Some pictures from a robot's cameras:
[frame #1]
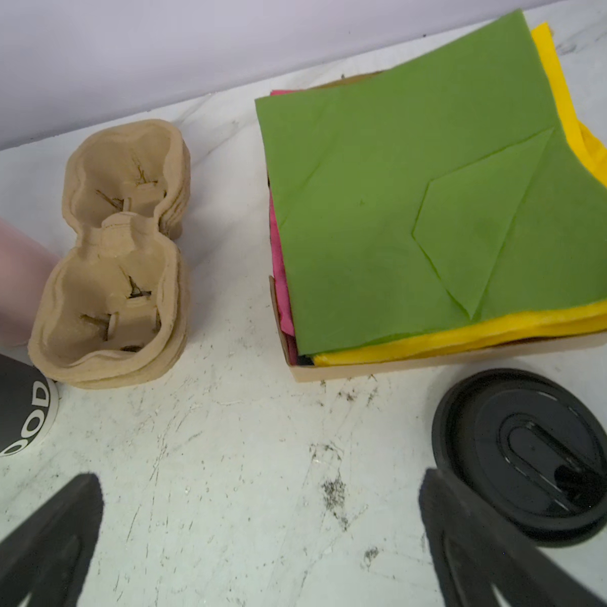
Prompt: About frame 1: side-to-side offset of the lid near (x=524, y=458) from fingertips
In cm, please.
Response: Right 15.0 cm.

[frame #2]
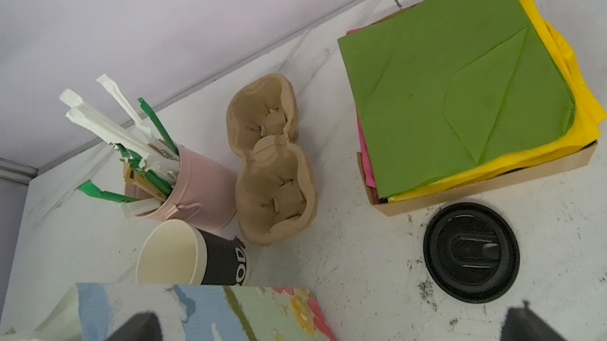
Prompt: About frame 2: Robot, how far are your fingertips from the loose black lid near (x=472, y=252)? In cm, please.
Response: About 30.1 cm.

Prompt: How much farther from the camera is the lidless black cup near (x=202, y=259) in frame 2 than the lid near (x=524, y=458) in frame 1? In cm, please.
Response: 19.5 cm.

